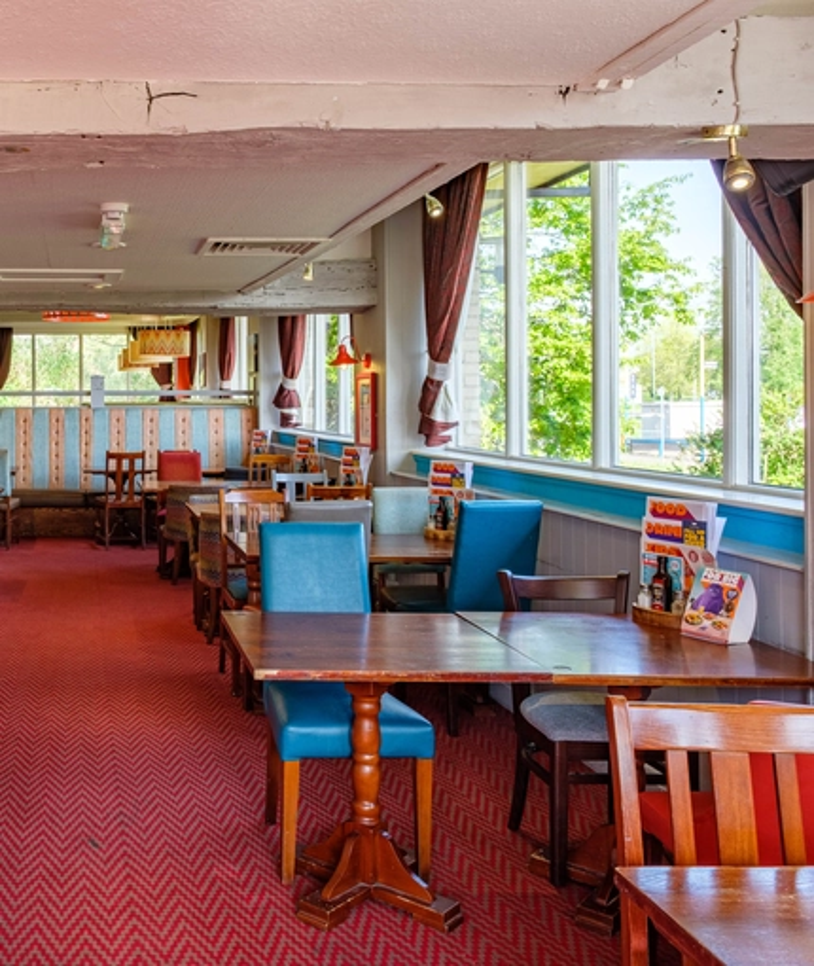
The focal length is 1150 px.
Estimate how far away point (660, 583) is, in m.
3.854
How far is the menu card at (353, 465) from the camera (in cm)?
859.8
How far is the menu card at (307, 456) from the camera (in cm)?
1070.7
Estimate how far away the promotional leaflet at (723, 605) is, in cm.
357.0
